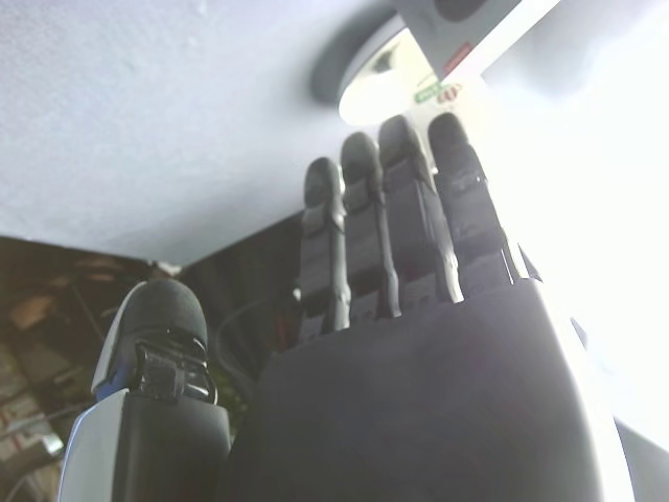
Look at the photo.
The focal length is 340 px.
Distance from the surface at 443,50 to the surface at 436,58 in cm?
0.6 cm
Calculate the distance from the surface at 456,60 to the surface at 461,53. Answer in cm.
0.4 cm
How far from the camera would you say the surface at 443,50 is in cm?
19.2 cm
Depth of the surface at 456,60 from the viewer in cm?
18.8 cm
